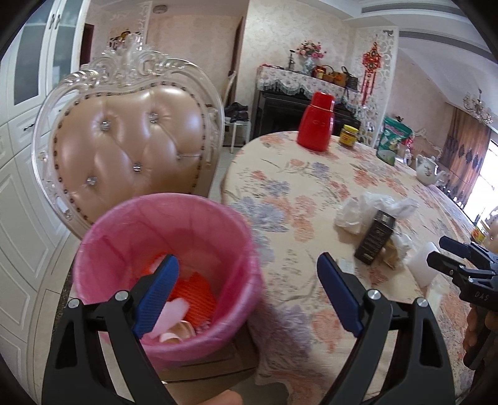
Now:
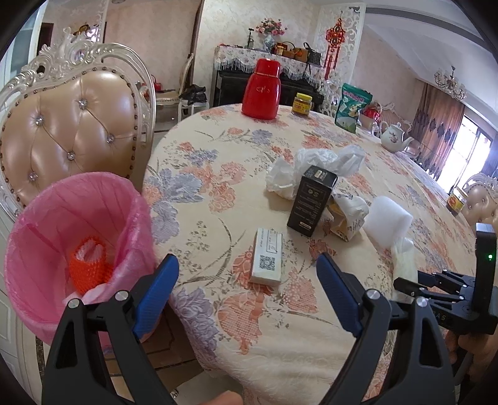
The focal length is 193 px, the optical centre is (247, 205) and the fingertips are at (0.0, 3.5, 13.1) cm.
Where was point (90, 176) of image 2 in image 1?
[180, 198]
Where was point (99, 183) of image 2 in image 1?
[191, 206]
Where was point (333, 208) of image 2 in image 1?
[388, 243]
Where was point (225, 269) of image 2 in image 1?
[315, 290]
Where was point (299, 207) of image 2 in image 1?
[367, 242]
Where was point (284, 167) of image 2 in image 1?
[354, 207]
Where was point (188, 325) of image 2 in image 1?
[287, 334]
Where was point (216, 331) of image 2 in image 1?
[311, 337]
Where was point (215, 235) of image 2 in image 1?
[303, 262]
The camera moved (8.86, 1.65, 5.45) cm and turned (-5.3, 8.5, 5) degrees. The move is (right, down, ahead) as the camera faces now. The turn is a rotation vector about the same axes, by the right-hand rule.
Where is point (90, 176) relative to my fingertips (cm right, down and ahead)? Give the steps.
In image 1: (180, 198)
Lens distortion: too large to triangulate
Depth ≈ 21.5 cm
Right of the camera ≈ -23.8 cm
Down from the camera ≈ -4.3 cm
From the fingertips = (right, down, depth) - fingertips = (-23.8, -4.3, 21.5) - (0.0, 3.5, 13.1) = (-23.8, -7.8, 8.4) cm
If I closed now, would that point be between the fingertips? no
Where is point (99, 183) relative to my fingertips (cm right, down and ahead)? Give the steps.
In image 1: (191, 206)
Lens distortion: too large to triangulate
Depth ≈ 22.5 cm
Right of the camera ≈ -22.3 cm
Down from the camera ≈ -3.2 cm
From the fingertips = (right, down, depth) - fingertips = (-22.3, -3.2, 22.5) - (0.0, 3.5, 13.1) = (-22.3, -6.7, 9.4) cm
If I closed now, would that point be between the fingertips? no
